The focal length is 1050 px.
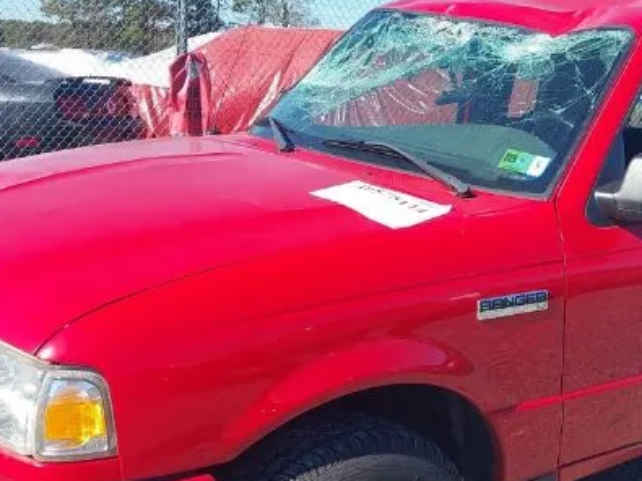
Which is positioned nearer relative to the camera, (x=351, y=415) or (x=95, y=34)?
(x=351, y=415)

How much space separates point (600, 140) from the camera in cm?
300

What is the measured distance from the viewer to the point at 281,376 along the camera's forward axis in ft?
7.95

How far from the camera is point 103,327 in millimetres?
2272

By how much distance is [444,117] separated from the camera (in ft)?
11.0

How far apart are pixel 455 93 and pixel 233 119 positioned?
6450 millimetres

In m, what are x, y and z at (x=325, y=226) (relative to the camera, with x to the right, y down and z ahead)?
(0.01, -0.03, 2.69)

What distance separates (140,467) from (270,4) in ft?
33.2

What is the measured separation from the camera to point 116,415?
7.36ft

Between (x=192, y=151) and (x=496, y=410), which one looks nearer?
(x=496, y=410)

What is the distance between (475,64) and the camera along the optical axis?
3480 millimetres

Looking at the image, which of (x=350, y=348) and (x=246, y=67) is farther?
(x=246, y=67)

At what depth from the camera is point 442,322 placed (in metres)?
2.65

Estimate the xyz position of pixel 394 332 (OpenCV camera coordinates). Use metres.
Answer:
(0.18, 0.23, 2.58)

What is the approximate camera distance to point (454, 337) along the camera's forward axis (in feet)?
8.77

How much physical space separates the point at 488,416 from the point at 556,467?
39 centimetres

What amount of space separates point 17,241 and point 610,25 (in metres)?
1.90

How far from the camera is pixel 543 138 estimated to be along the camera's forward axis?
307 cm

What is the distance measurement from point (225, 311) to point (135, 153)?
1.25 metres

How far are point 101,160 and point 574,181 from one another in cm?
146

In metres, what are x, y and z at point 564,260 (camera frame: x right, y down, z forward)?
(0.68, 0.06, 2.87)

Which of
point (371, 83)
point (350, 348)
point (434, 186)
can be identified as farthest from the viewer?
point (371, 83)

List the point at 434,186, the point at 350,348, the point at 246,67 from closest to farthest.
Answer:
the point at 350,348, the point at 434,186, the point at 246,67
